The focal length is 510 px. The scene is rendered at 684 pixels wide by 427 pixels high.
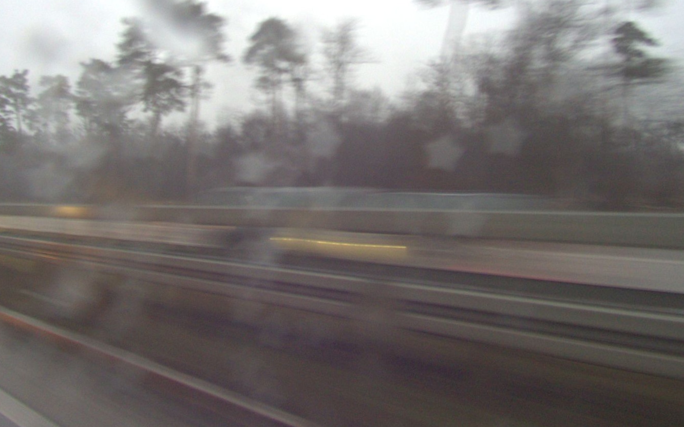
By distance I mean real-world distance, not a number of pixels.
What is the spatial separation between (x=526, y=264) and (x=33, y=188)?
78.9 metres

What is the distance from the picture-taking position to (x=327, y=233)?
4.26m

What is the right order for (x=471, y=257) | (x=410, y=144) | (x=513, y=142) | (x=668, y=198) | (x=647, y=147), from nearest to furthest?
1. (x=668, y=198)
2. (x=471, y=257)
3. (x=647, y=147)
4. (x=513, y=142)
5. (x=410, y=144)

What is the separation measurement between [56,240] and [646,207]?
783 centimetres

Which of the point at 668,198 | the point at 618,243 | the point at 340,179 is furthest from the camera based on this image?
the point at 340,179

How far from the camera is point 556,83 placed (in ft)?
99.4

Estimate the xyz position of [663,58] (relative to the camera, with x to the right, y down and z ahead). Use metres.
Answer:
(19.66, -9.31, 33.25)

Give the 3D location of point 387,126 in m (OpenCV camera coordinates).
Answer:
(2.86, -5.37, 32.66)

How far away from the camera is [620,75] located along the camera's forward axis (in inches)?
1307

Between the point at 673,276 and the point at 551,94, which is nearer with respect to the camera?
the point at 673,276

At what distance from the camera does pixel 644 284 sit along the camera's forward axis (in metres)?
3.56

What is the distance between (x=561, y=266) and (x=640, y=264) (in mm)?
488

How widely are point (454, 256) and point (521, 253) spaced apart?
51cm

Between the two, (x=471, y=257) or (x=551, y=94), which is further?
(x=551, y=94)

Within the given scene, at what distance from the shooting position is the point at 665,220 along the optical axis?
9.96ft

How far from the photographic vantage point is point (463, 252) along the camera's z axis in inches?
144

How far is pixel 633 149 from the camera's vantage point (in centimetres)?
2513

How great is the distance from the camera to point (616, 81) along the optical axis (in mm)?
33925

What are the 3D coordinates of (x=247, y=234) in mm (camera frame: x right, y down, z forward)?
(-894, 194, 4770)

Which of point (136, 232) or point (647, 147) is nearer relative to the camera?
point (136, 232)

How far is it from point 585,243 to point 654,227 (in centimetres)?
36

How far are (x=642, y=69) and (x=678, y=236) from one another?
34.7 m

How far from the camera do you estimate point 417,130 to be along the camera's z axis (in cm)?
3262
